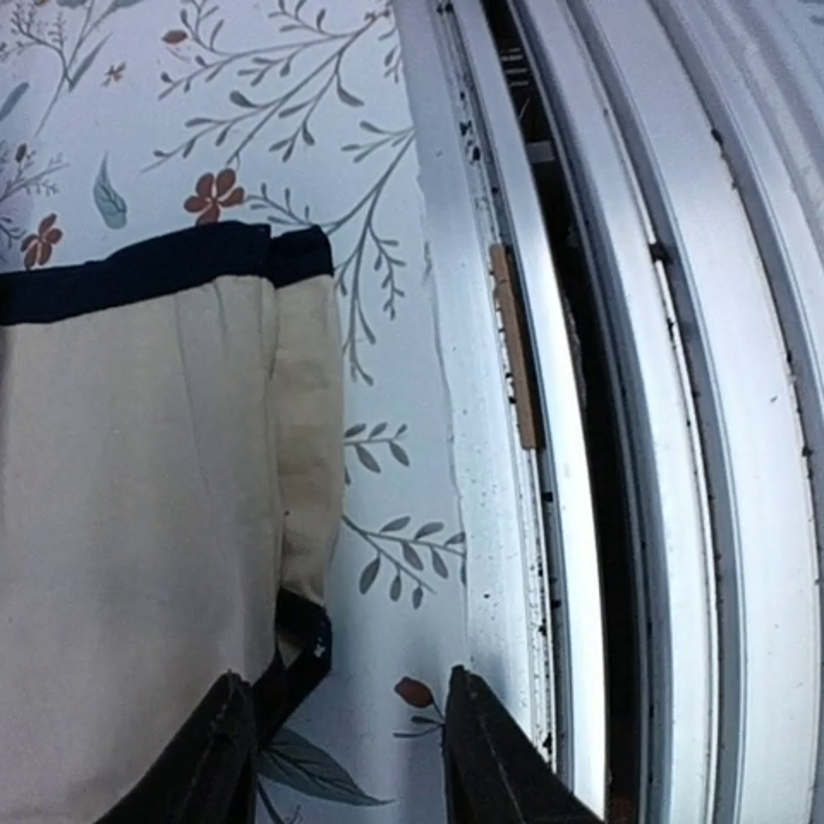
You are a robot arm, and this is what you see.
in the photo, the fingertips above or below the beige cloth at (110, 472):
Below.
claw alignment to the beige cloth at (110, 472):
Left 6.0 cm and up 1.2 cm.
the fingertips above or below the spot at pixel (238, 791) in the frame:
Above.
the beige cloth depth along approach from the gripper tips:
5.5 cm.
